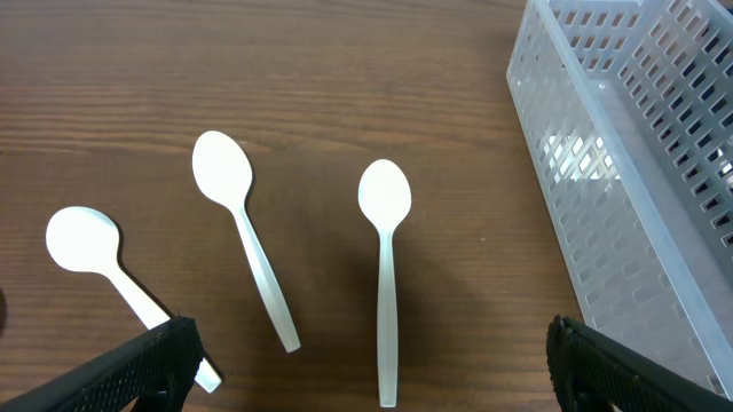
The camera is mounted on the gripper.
### Does reaching the white spoon at pixel (83, 235) mean moving the hand left or right?
Left

### Is the fingertip distance to the white basket at pixel (620, 73) shorter than 50 centimeters? Write 1 for yes and 0 for no.
1

### Tell me the sideways distance I'd have to cover to line up with the white utensil at pixel (222, 169). Report lengths in centimetres.
Left 10.4 centimeters

### How far is it, along the gripper's heading, from the fingertips to the white utensil at pixel (222, 169)? Report lengths in centimetres.
Approx. 17.9 centimeters

